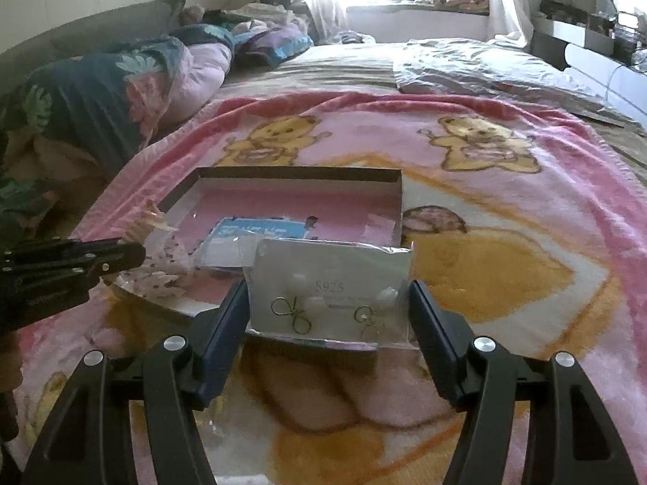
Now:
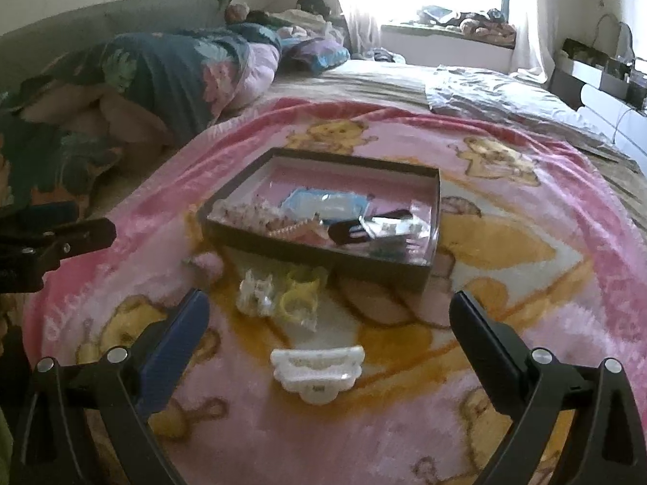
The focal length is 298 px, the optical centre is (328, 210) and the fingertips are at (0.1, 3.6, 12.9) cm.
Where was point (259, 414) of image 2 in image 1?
out of view
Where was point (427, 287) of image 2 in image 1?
[380, 365]
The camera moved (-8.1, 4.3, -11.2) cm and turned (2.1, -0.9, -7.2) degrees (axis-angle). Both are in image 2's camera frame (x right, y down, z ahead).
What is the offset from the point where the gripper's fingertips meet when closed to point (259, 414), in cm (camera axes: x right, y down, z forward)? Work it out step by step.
Same point in image 1: out of view, so can't triangulate
Estimated depth ≈ 19.4 cm
Right of the camera ≈ -5.6 cm
Down from the camera ≈ 16.4 cm
From the fingertips = (right, down, depth) - fingertips = (-5.6, 16.4, 19.4) - (0.1, 3.6, 12.9) = (-5.7, 12.8, 6.5) cm
Between the fingers? no
